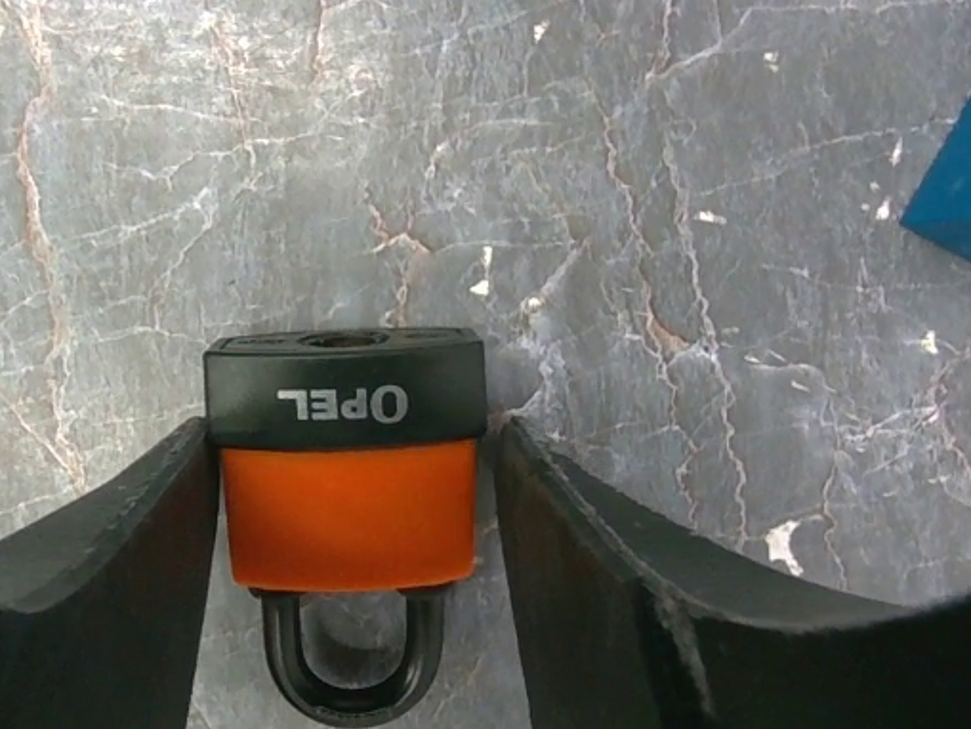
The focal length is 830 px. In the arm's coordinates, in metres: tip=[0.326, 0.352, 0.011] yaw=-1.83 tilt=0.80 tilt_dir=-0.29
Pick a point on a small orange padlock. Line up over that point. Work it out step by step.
Small orange padlock: at (344, 407)
Spot straight below the gripper: (357, 431)
Gap right in the image ≈ -0.003 m
Gap up in the image ≈ 0.007 m
Image right, in the arm's axes = (cos(yaw), sin(yaw)) = (cos(-1.83), sin(-1.83)) = (-0.256, -0.967)
Image up, in the arm's axes = (-sin(yaw), cos(yaw)) = (0.967, -0.256)
Move = gap right × image right + gap up × image up = -0.003 × (-0.256, -0.967) + 0.007 × (0.967, -0.256) = (0.008, 0.001) m
Target = tip + move = (0.326, 0.352) + (0.008, 0.001) = (0.334, 0.353) m
Distance to move = √(0.008² + 0.001²) = 0.008 m
Lined up before moving (within 0.02 m)? 0.008 < 0.02, so yes
